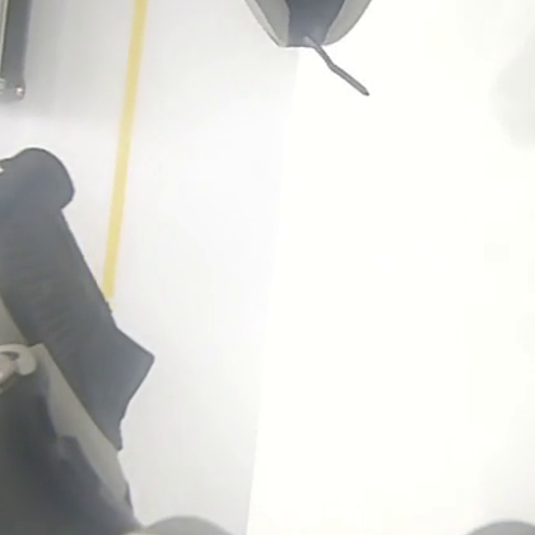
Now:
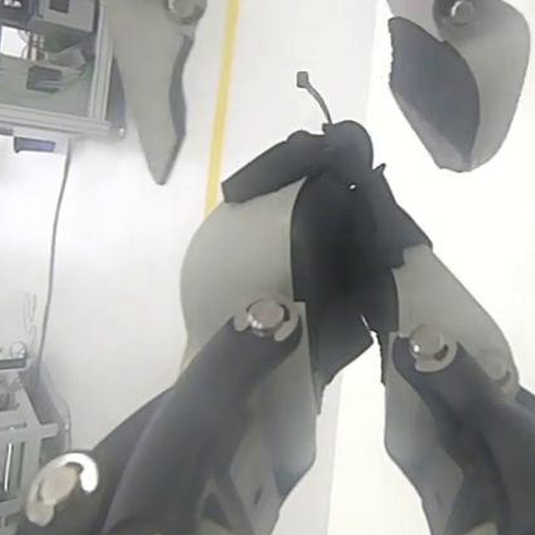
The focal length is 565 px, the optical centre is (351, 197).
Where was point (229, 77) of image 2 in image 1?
[141, 37]
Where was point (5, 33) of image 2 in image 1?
out of view
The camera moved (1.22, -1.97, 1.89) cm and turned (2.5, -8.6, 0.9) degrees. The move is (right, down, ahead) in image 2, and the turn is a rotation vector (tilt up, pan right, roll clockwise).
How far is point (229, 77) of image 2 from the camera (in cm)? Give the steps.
In image 1: (141, 37)
Lens distortion: small
With the camera's turn undone = (141, 37) rotated by (-2.5, 8.6, -0.9) degrees = (233, 72)
Disparity in y = 72 - 77 = -5 px, too small to triangulate
Depth ≈ 219.2 cm
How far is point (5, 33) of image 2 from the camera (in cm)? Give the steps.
In image 1: out of view, so can't triangulate
Depth ≈ 304.1 cm
